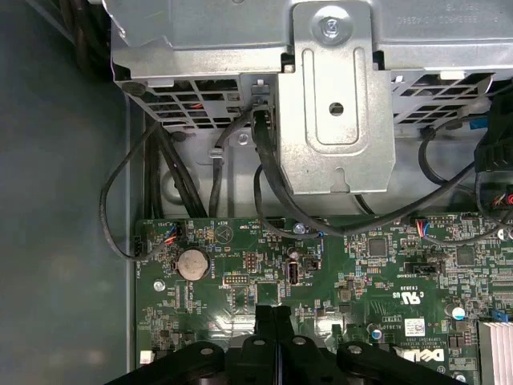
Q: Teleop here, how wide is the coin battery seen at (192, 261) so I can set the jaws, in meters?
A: 0.020
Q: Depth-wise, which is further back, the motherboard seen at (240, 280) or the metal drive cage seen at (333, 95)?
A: motherboard
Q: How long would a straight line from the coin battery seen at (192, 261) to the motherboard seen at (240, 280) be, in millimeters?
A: 34
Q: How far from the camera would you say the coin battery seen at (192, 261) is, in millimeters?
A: 207
